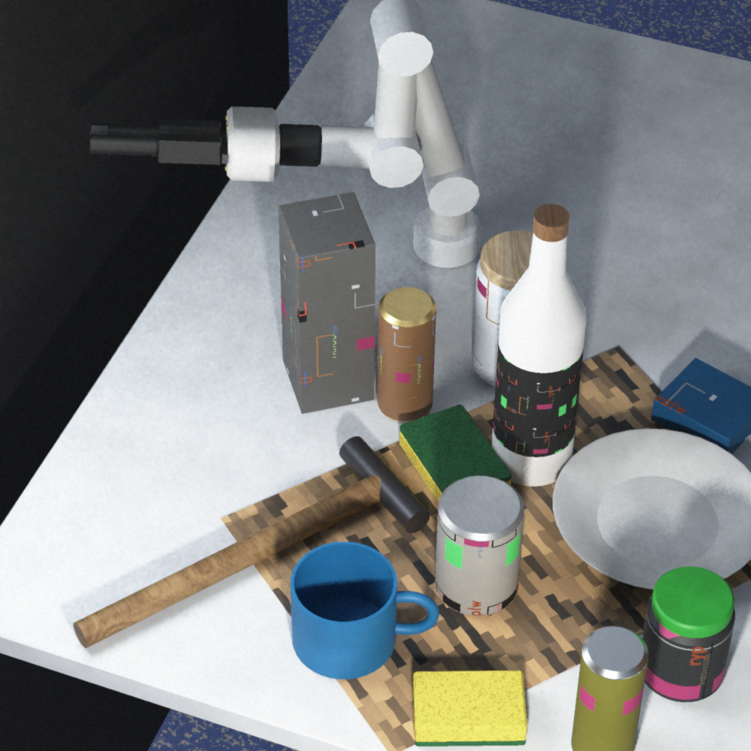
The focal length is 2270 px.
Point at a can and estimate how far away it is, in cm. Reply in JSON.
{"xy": [609, 690], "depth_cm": 180.4}
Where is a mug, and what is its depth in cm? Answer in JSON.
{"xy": [349, 610], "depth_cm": 199.7}
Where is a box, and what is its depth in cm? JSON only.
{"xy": [706, 405], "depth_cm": 214.1}
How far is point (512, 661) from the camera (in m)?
1.965
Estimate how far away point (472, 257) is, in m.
2.317
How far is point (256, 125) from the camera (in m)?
2.153
